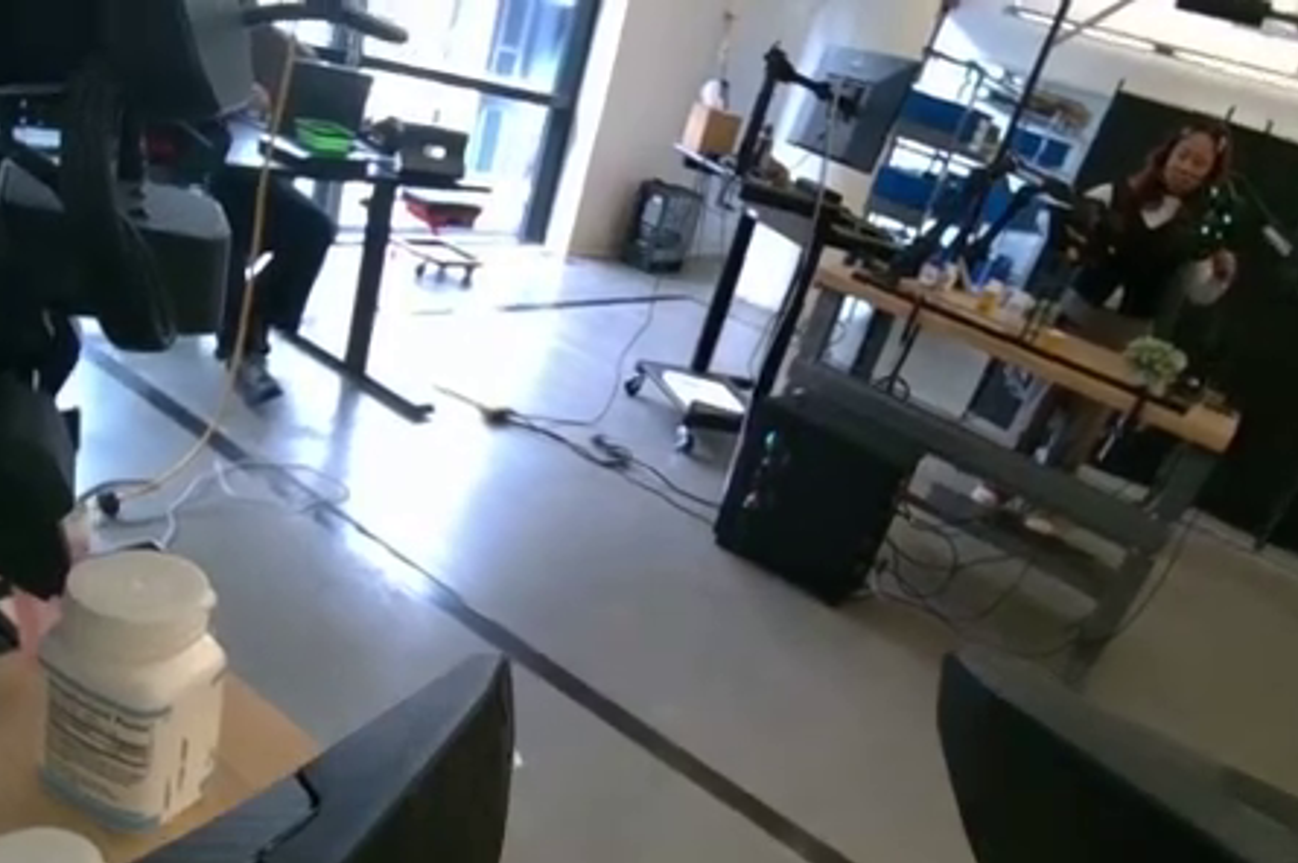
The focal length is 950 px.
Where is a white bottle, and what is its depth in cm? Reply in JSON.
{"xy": [129, 651], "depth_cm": 28.1}
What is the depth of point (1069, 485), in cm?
273.6
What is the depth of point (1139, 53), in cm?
370.8
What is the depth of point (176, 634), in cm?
28.7
